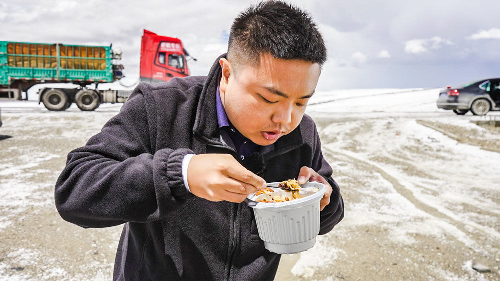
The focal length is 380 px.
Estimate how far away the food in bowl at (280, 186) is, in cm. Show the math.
Edge pixels: (256, 195), (301, 186)
Physical size ≈ 17.0 cm
Apparent size = sqrt((301 - 256)^2 + (195 - 186)^2) = 46 px
Depth = focal length * physical size / apparent size = 380 * 17.0 / 46 = 140.4 cm
